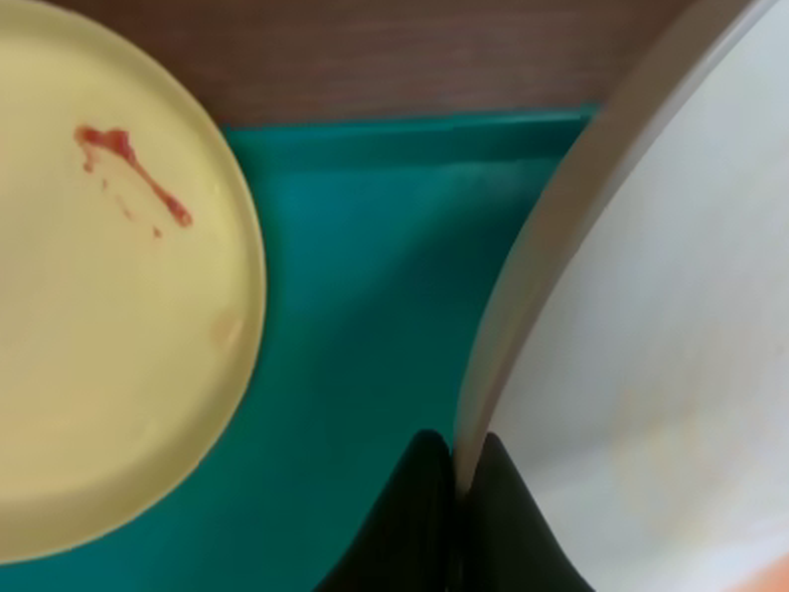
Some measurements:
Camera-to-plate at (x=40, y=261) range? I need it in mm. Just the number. 230
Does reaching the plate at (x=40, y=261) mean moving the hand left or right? left
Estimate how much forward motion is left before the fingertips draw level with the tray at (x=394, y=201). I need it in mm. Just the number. 161
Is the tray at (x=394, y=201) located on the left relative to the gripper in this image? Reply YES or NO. YES
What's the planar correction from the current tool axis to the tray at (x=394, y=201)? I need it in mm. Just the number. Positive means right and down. [-24, 26]
